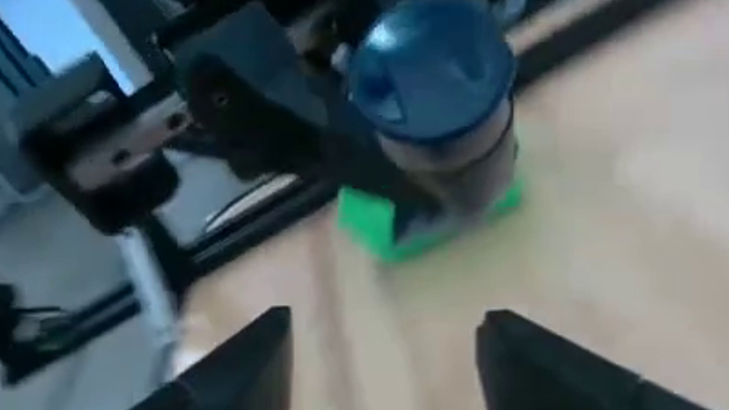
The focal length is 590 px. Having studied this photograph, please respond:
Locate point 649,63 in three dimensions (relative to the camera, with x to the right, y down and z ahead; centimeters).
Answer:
(26.0, -12.9, 56.6)

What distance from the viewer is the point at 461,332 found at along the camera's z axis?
39.6 cm

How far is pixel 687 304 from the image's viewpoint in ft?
1.063

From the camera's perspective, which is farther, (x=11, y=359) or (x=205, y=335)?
(x=11, y=359)

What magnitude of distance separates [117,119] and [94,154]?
13 millimetres

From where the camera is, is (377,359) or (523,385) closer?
(523,385)

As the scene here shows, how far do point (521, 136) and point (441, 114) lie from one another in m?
0.490

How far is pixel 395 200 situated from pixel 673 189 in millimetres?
314

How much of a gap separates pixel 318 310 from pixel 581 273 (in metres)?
0.224

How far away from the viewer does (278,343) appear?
0.087m

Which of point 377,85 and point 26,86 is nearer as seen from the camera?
point 377,85

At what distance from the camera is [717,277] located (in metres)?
0.329

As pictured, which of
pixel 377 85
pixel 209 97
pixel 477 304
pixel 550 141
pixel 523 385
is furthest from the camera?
pixel 550 141

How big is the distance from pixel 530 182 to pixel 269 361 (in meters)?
0.453

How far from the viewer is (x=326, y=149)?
0.542ft

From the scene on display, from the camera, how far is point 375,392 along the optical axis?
39.0 centimetres

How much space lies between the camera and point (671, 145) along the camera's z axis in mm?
448

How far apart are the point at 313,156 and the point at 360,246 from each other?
40.1cm

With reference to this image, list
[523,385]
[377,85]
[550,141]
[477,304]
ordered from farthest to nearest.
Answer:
[550,141]
[477,304]
[377,85]
[523,385]

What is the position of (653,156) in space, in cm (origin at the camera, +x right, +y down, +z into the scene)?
(21.0, -3.5, 44.9)

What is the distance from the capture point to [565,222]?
1.430ft

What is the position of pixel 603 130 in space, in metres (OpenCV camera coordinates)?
(0.199, -0.061, 0.512)

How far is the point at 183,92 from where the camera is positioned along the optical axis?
16.8 cm
